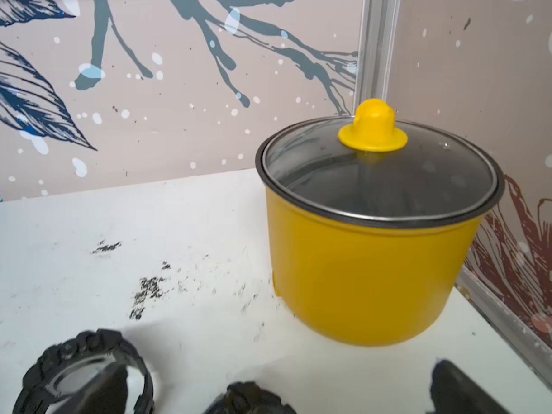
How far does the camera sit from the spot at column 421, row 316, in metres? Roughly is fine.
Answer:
0.22 m
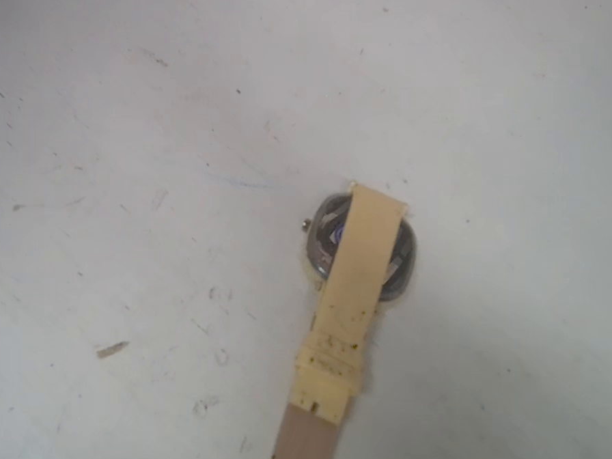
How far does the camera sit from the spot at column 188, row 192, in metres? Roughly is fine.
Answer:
0.15 m
